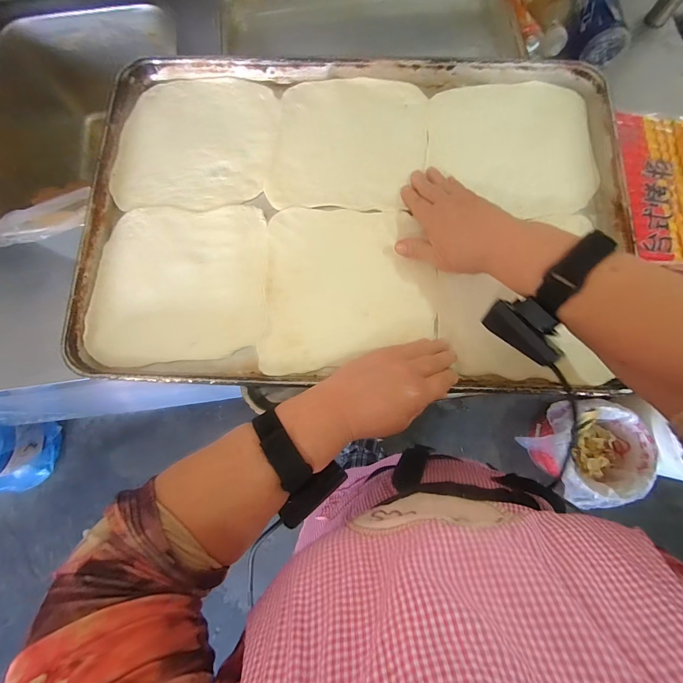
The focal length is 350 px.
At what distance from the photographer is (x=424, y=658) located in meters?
0.155

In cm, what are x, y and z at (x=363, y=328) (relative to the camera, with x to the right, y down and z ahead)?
(2.4, -1.4, 38.2)

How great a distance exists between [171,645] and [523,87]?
2.092ft

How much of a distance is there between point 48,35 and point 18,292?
0.592 metres

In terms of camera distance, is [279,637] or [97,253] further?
[97,253]

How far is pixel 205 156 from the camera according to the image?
1.408 ft

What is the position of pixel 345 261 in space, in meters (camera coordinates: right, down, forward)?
(0.004, -0.092, 0.397)

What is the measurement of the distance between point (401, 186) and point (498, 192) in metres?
0.116

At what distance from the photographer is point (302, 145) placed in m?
0.429

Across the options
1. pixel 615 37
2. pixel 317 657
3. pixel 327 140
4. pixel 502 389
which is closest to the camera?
pixel 317 657

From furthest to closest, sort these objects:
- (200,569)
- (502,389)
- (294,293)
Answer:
(294,293) > (502,389) > (200,569)

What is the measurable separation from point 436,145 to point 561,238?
22.5cm

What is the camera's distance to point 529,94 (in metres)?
0.433

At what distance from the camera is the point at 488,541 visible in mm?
208

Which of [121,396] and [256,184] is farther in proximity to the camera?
[121,396]

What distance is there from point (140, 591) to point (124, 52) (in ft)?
2.392

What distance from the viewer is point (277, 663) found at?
185 mm

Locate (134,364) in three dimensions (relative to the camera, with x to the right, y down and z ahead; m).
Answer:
(-0.226, 0.025, 0.378)

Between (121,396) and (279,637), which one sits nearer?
(279,637)

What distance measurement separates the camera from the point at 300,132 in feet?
1.421

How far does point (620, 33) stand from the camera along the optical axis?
0.576 meters

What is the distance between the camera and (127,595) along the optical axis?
214mm

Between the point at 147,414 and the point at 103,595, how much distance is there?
3.768 feet
